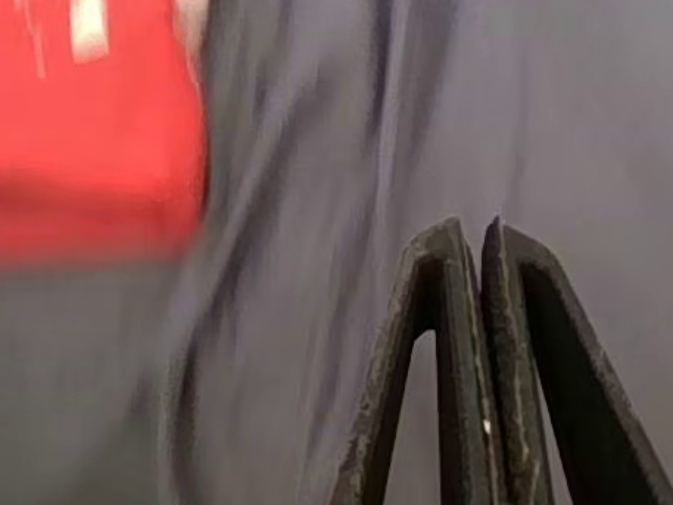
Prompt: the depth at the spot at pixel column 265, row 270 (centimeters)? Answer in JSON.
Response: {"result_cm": 29.5}

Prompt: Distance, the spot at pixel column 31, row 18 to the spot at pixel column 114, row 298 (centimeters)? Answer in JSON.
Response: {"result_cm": 8.7}

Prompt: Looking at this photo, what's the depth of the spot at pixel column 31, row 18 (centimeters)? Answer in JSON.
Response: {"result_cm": 28.8}

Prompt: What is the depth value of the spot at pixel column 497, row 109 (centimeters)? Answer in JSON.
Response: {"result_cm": 30.4}

